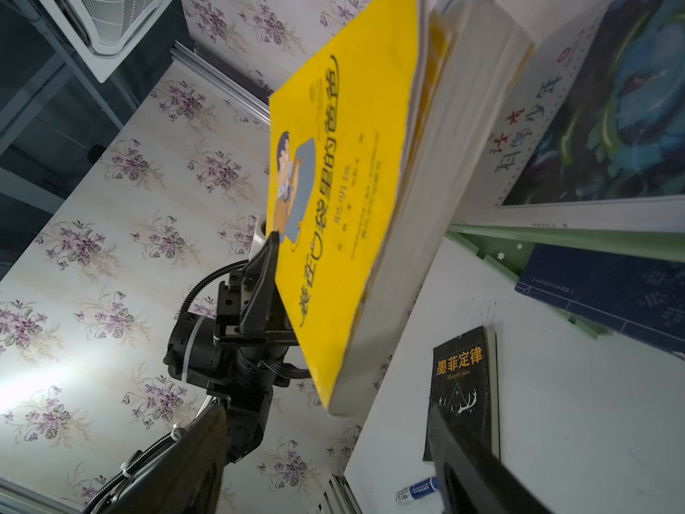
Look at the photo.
How far is the surface at (192, 83) away from the surface at (93, 237)? -> 48.3cm
81cm — is the surface at (531, 351) closer than that to the camera? (Y/N) -> Y
Depth of the surface at (14, 74) from the viewer? -> 184.3cm
Please report the distance between the lens and the surface at (192, 83). -> 80.6cm
Can you tell how far the surface at (650, 63) is from the camera? -> 17.5cm
From where this photo was taken, how far away is the surface at (253, 409)? -> 32.2cm
please estimate depth for the surface at (93, 237) -> 69.0cm
